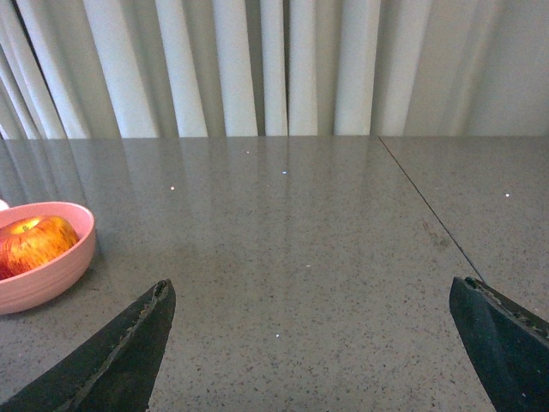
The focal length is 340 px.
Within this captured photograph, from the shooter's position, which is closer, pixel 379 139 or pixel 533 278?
pixel 533 278

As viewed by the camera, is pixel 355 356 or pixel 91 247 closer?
pixel 355 356

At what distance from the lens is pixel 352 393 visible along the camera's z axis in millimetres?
236

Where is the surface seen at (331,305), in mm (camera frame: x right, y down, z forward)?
(51, 85, 307)

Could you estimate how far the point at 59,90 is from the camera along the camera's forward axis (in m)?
0.679

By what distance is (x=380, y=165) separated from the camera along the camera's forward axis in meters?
0.578

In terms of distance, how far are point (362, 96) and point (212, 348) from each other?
0.569m

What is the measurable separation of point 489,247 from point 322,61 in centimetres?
45.6

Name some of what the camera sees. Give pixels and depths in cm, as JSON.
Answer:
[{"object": "bowl", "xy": [51, 266], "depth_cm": 28.1}]

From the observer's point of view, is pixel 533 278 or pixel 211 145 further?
pixel 211 145

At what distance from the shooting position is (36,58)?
2.143ft

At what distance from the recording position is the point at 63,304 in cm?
31.6

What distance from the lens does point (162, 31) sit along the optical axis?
2.068ft

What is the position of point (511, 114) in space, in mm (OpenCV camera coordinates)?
(494, -199, 706)

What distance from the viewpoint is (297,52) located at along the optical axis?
0.631m

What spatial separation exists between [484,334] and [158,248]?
357 millimetres

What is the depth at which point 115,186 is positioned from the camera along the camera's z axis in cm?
53.4

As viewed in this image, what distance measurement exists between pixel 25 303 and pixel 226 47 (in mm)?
537
